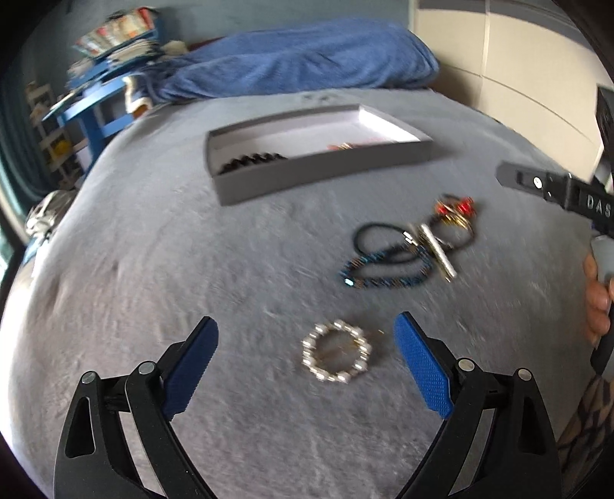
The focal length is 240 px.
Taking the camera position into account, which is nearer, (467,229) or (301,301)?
(301,301)

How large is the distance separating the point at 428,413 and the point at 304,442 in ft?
0.229

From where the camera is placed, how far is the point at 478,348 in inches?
4.65

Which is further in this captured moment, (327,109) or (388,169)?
(327,109)

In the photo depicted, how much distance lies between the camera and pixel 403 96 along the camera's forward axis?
0.674 m

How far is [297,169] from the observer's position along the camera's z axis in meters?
0.230

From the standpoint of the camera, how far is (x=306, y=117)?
0.365 meters

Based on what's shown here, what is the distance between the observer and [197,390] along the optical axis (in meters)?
0.114

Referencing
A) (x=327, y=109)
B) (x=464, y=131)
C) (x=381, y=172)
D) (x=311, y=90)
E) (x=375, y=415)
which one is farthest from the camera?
(x=311, y=90)

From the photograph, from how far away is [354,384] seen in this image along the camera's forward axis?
11.7 centimetres

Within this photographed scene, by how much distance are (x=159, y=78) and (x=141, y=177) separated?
2.561 ft

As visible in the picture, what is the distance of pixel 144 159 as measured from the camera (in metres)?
0.360

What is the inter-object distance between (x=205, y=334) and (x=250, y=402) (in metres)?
0.052

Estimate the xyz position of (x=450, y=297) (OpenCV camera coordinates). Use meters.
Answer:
(0.105, 0.032, 0.149)

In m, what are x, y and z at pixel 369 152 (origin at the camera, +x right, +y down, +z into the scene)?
(0.072, -0.115, 0.247)

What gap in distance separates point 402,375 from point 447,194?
21.5cm

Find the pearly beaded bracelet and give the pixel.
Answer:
[336,352]

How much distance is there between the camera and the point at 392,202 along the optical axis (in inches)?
8.91
